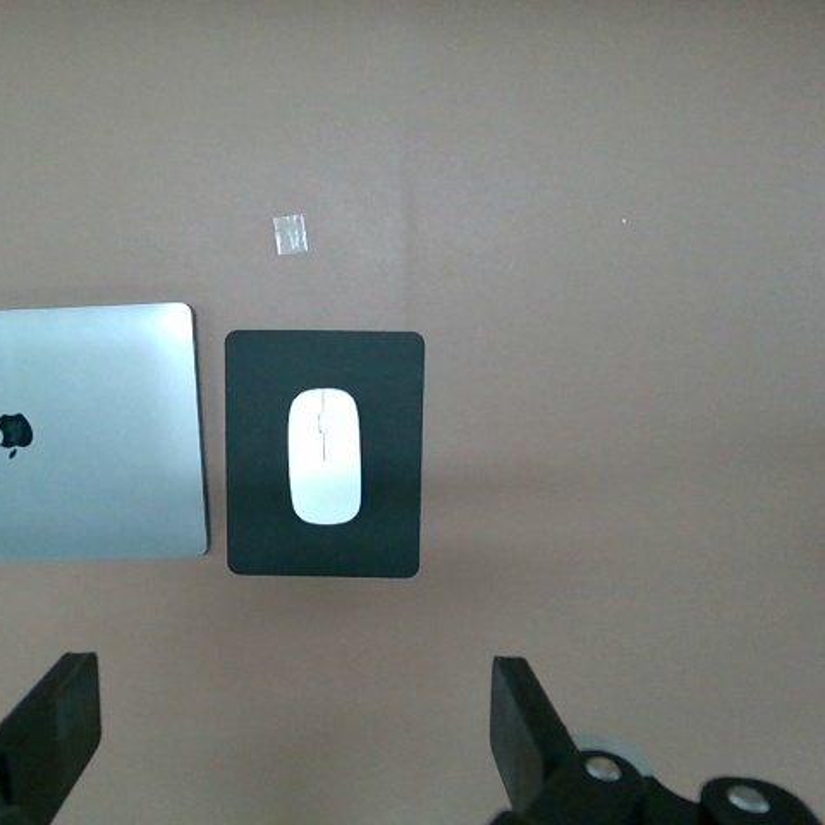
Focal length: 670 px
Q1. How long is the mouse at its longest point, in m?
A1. I'd say 0.110 meters.

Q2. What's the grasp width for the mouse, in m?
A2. Maybe 0.057 meters.

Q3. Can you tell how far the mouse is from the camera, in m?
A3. About 0.530 meters from the camera.

